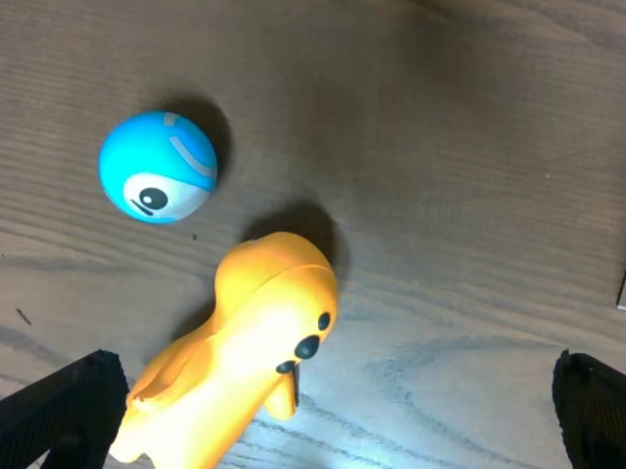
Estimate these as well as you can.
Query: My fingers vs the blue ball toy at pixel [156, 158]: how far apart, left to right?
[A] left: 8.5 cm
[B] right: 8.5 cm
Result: [A] left: 8.5 cm
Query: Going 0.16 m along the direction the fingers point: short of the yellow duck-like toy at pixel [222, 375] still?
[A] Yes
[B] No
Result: [B] No
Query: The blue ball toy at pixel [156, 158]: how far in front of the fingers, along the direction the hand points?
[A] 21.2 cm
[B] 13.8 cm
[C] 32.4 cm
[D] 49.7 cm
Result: [B] 13.8 cm
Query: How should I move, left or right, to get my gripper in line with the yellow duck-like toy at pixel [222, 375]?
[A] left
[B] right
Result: [A] left
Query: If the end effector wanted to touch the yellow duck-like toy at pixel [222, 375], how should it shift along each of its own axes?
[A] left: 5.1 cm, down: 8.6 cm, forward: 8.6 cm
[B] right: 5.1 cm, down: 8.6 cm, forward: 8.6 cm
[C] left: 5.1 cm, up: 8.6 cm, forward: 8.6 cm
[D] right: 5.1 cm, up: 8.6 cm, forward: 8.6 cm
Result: [A] left: 5.1 cm, down: 8.6 cm, forward: 8.6 cm
